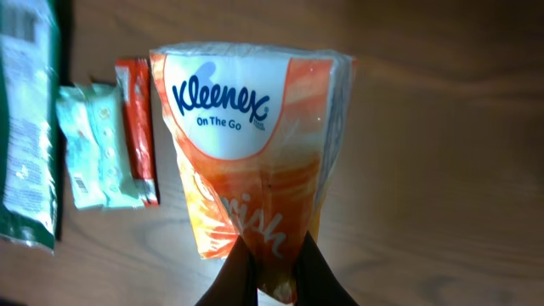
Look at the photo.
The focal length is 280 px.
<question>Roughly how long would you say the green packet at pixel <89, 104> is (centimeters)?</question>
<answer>13.0 cm</answer>
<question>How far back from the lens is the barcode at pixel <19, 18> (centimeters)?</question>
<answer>26.1 cm</answer>
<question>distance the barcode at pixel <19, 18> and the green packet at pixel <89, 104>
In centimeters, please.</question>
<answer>10.3 cm</answer>
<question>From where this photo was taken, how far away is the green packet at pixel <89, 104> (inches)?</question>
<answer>10.5 in</answer>
